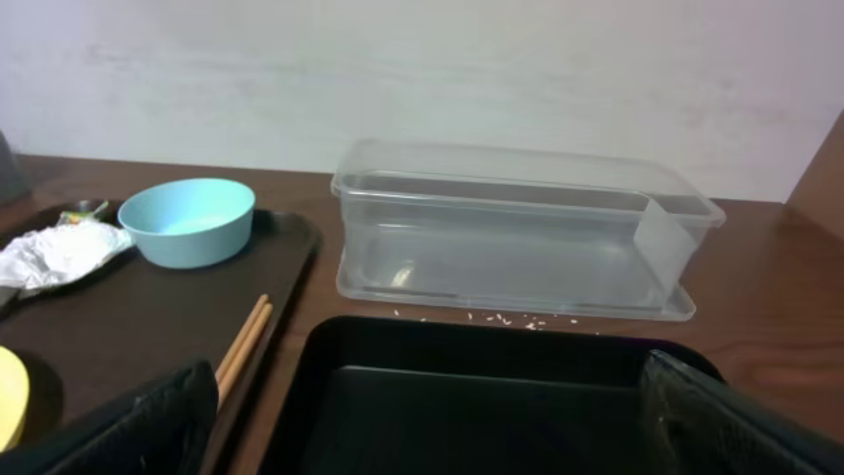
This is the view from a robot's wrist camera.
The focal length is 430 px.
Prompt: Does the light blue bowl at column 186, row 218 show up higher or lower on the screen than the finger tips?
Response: higher

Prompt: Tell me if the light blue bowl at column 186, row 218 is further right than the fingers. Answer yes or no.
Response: no

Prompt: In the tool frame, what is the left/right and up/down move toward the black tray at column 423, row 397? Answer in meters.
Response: 0.003 m to the right, then 0.151 m down

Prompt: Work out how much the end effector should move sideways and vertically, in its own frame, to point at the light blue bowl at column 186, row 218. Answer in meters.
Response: 0.241 m to the left, then 0.095 m down

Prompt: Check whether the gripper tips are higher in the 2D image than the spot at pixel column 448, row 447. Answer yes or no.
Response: yes

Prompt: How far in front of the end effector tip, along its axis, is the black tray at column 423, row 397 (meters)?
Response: roughly 0.149 m

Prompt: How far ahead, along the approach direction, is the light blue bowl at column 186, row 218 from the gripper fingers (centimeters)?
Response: roughly 33.3 cm

